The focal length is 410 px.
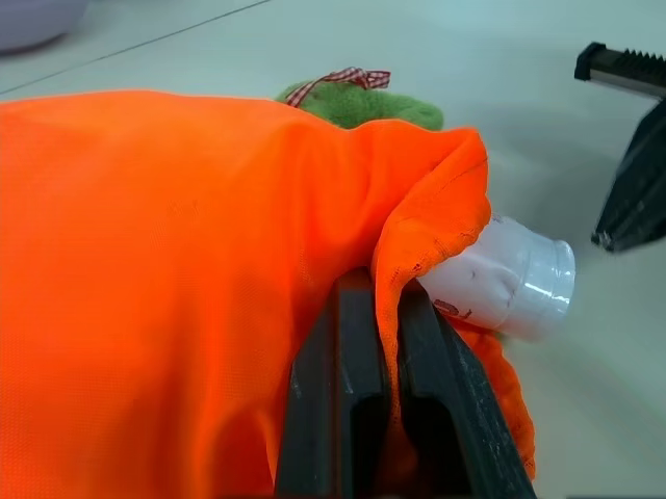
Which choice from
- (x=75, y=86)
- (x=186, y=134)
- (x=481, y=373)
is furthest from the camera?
(x=75, y=86)

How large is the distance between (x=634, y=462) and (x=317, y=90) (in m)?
0.17

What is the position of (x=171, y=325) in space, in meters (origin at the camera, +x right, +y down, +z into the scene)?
(-0.030, 0.014, 0.077)

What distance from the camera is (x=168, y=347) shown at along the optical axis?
0.07 m

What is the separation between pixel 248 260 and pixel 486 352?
7.2 cm

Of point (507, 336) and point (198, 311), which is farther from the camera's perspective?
point (507, 336)

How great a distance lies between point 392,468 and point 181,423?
0.119ft

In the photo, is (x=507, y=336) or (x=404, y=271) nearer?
(x=404, y=271)

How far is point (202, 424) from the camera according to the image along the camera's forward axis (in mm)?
70

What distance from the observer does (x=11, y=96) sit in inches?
8.69

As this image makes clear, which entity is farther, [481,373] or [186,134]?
[186,134]

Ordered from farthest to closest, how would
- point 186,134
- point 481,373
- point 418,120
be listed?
1. point 418,120
2. point 186,134
3. point 481,373

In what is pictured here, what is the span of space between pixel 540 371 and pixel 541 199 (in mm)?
86

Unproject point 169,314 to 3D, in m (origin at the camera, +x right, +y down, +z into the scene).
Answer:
(-0.031, 0.012, 0.078)

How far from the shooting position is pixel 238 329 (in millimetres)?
78

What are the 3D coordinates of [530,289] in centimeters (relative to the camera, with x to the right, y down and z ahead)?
(5.2, 1.0, 10.8)

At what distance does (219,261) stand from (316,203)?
0.03m

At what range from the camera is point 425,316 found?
2.78 inches

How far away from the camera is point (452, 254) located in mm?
81

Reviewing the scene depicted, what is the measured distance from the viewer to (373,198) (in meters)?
0.09

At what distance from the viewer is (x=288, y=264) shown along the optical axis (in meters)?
0.09

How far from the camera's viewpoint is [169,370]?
0.07m

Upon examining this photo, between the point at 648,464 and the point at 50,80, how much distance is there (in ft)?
1.04
